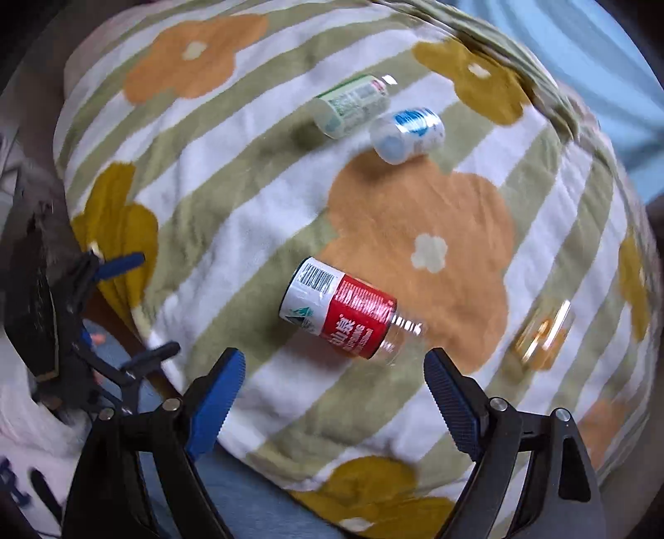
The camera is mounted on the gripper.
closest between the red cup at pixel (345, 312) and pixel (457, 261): The red cup at pixel (345, 312).
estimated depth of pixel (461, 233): 27 cm.
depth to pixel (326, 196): 27 cm.
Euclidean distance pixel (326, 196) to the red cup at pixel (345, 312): 14 cm.
